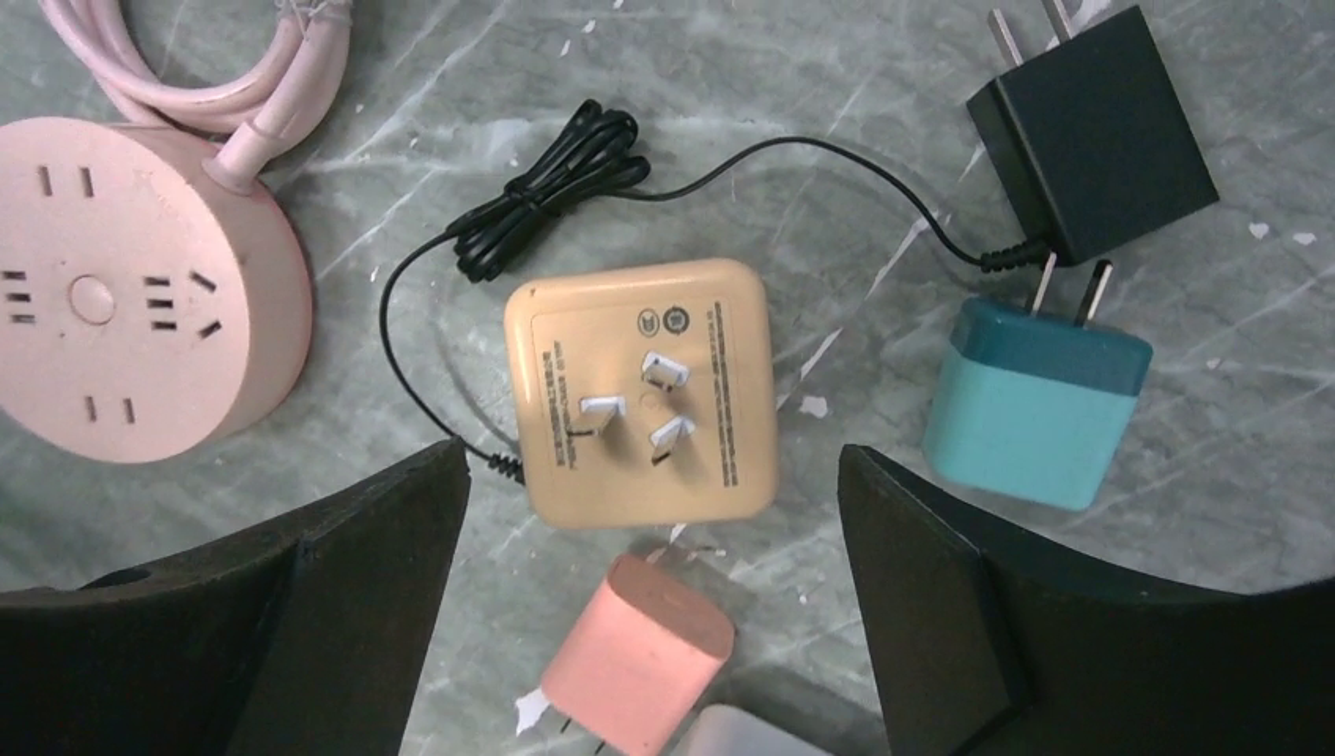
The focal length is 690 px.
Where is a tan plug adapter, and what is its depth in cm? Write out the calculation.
Location: (643, 391)
Opposite edges: (629, 268), (659, 524)
Size in the image = sqrt((659 - 629)**2 + (524 - 268)**2) = 258 px
Real size ~ 5.6 cm
Distance = focal length * real size / size in the image = 690 * 5.6 / 258 = 15.0 cm
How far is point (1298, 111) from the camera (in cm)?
16.9
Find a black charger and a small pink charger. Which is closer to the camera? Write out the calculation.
Black charger: at (1094, 134), depth ~ 15.5 cm
Small pink charger: at (636, 652), depth ~ 19.1 cm
Depths: 15.5 < 19.1
Closer to the camera: black charger
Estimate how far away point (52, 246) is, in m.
0.193
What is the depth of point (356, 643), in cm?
10.0
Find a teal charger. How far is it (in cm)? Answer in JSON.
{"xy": [1036, 402], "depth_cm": 16.3}
